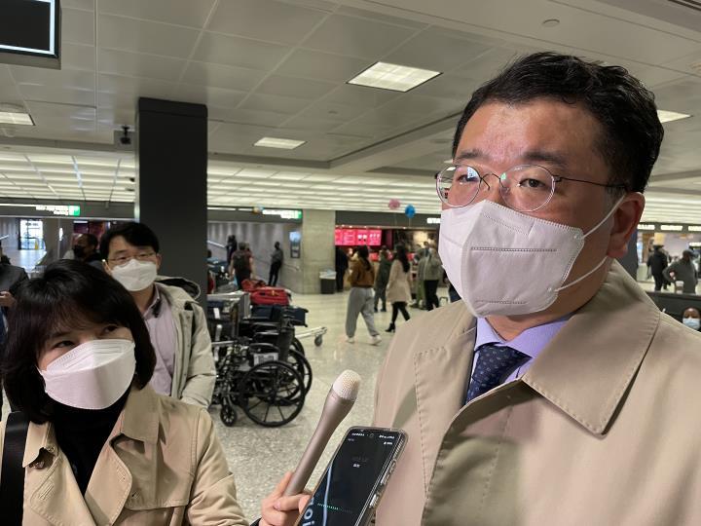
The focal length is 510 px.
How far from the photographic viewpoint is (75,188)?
579 inches

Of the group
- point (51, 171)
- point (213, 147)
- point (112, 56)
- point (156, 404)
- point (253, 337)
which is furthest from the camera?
point (51, 171)

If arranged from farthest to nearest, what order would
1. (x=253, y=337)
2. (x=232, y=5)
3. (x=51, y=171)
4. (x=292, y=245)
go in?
1. (x=292, y=245)
2. (x=51, y=171)
3. (x=253, y=337)
4. (x=232, y=5)

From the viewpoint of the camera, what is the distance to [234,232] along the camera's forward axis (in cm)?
2364

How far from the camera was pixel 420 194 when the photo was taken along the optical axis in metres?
15.5

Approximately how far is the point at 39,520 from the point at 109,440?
0.67 ft

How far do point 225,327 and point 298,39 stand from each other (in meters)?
3.22

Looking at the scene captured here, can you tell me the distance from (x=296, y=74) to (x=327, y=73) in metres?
0.30

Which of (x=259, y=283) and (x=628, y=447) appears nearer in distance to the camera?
(x=628, y=447)

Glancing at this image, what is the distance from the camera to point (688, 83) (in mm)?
4965

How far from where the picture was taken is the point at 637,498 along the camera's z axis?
0.67 m

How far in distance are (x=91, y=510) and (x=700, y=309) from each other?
4155 mm

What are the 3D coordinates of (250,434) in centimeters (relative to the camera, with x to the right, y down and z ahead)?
(-86, 149, 442)

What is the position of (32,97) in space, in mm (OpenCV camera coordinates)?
(-3618, -1878, 5820)

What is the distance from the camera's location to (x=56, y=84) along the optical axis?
5.29 m

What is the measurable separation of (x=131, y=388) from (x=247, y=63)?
3878 millimetres

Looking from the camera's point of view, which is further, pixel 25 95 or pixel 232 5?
pixel 25 95

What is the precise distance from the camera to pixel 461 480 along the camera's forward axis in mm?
785

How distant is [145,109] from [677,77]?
5429 millimetres

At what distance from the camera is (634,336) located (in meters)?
0.76

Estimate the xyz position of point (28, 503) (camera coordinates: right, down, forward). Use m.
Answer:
(-0.72, 0.53, 1.14)

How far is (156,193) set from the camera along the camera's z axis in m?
5.89

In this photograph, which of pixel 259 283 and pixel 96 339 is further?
pixel 259 283
